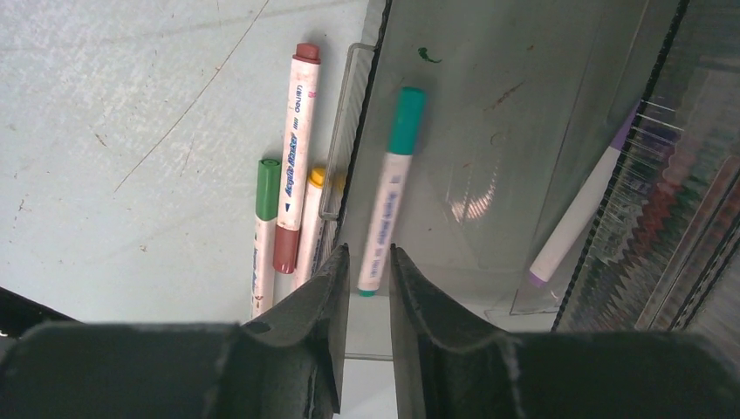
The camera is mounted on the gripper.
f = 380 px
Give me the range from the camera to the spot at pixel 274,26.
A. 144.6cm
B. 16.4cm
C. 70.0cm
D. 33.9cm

B.

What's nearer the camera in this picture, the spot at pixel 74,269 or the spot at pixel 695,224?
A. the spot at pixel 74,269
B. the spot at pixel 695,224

B.

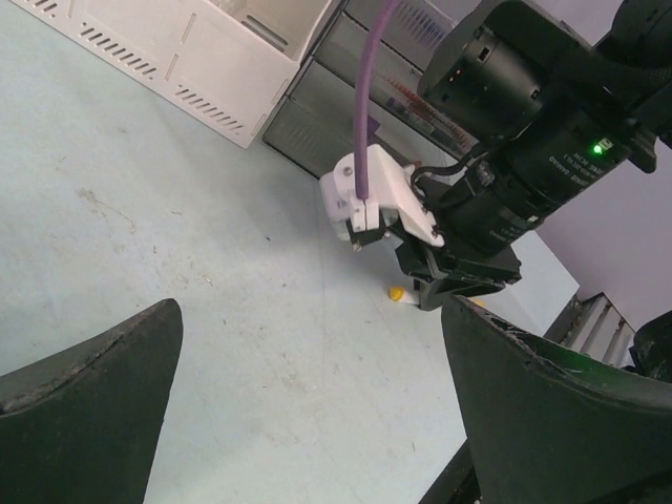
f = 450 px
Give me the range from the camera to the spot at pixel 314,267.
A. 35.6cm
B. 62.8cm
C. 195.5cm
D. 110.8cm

A.

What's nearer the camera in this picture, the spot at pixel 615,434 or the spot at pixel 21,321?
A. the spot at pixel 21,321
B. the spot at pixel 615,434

B.

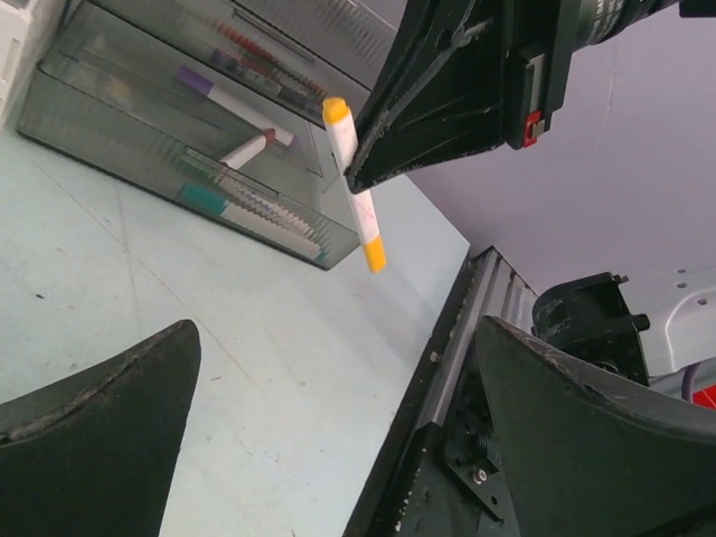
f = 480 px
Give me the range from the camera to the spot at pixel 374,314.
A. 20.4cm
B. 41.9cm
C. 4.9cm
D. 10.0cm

B.

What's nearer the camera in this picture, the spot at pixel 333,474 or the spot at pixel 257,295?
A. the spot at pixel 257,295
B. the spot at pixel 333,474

B.

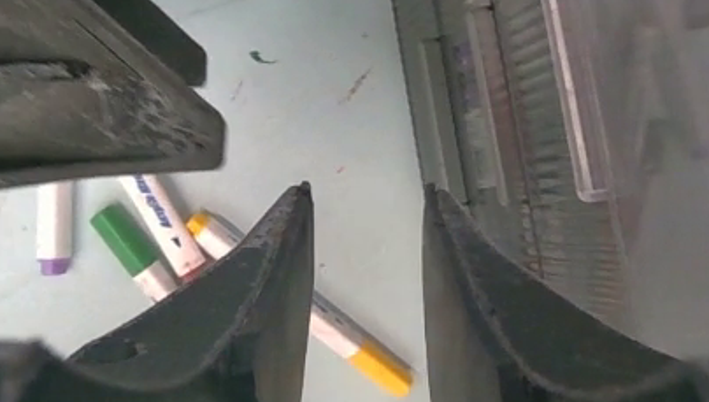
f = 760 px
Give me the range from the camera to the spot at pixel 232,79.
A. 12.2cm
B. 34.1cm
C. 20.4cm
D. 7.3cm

B.

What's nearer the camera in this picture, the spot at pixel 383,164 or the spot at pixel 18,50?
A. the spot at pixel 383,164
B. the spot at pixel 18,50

B.

